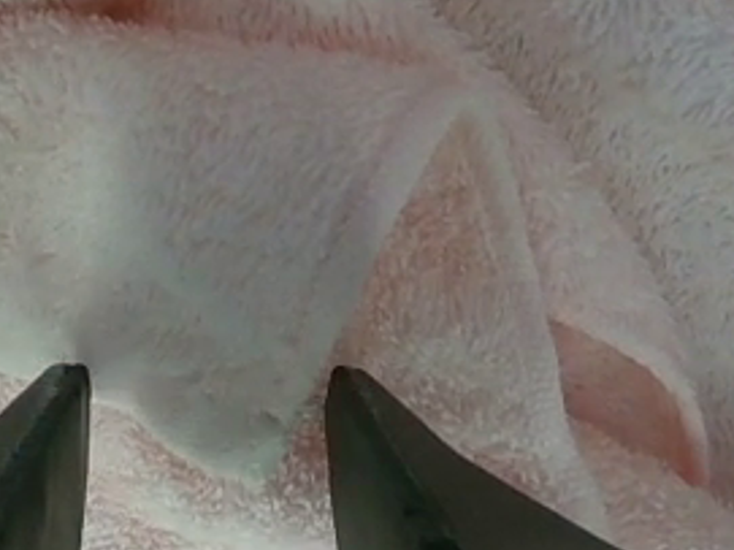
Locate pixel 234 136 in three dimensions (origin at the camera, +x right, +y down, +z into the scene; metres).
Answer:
(-0.016, -0.016, 0.126)

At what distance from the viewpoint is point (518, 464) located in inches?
5.80

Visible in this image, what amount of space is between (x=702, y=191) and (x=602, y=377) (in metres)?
0.031

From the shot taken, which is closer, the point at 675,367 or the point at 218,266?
the point at 218,266

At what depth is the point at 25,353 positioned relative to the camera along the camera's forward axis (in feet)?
0.485

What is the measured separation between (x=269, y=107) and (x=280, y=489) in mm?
58

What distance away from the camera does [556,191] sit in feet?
0.475

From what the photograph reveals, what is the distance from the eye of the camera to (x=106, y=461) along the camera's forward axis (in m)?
0.165

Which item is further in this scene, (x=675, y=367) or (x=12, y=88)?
(x=675, y=367)

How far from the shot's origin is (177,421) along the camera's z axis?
5.82 inches

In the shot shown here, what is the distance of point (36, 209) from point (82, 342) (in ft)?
0.071

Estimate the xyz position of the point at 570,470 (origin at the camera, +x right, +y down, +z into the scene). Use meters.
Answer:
(0.027, 0.027, 0.150)

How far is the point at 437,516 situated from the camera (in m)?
0.094

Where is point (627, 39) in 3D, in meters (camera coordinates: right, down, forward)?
(0.032, -0.029, 0.137)

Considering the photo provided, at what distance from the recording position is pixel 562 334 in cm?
15.8

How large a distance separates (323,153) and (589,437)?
0.064 metres

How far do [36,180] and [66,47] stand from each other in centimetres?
1.8

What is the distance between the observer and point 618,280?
15.1 centimetres

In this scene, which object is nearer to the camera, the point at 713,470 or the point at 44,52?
the point at 44,52

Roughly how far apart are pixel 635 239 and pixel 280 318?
5.2 centimetres

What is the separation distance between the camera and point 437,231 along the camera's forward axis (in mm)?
138
